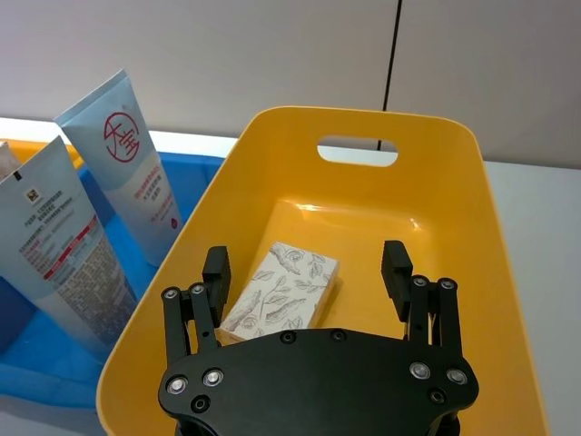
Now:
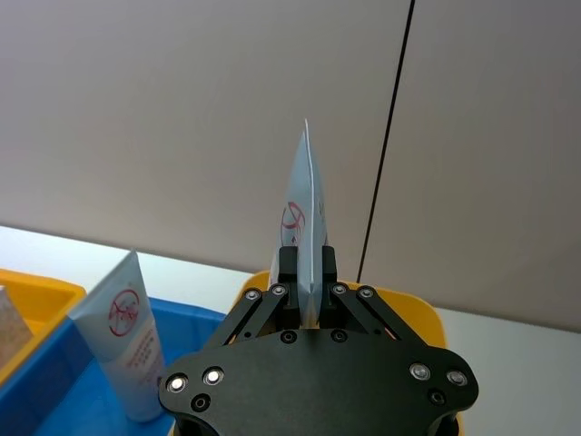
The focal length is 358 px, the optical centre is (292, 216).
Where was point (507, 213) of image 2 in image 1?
[553, 27]
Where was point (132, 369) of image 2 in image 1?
[141, 202]
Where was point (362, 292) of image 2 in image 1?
on the gripper
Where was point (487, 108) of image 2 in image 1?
out of view
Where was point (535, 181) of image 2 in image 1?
out of view
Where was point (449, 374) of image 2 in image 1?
on the gripper
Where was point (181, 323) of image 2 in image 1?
[191, 175]
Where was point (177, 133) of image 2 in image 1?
out of view
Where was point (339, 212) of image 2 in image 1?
[352, 53]
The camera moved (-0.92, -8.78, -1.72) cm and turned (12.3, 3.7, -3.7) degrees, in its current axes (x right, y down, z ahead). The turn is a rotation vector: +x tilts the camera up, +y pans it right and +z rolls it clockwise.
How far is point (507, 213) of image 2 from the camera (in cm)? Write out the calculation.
Match in image 1: (553, 27)
Lens distortion: small
Corrected for the turn = (553, 27) rotated by (-12.3, -3.7, 3.7) degrees = (509, 136)
Disparity in y = 136 - 213 = -77 px
Pixels from centre = 136 - 216 = -80 px
Depth = (focal length * move down - pixels from centre * move ahead) / disparity = (358 * (-8.78) - (-80) * (-1.72)) / (-77) = (-3143.24 - 137.6) / (-77) = -3280.84 / (-77) = 42.6 cm
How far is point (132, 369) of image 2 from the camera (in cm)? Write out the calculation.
Match in image 1: (141, 202)
Lens distortion: small
Corrected for the turn = (141, 202) rotated by (-12.3, -3.7, 3.7) degrees = (110, 269)
Disparity in y = 269 - 369 = -100 px
Pixels from centre = 269 - 216 = 53 px
Depth = (focal length * move down - pixels from centre * move ahead) / disparity = (358 * (-8.78) - 53 * (-1.72)) / (-100) = (-3143.24 - (-91.16)) / (-100) = -3052.08 / (-100) = 30.5 cm
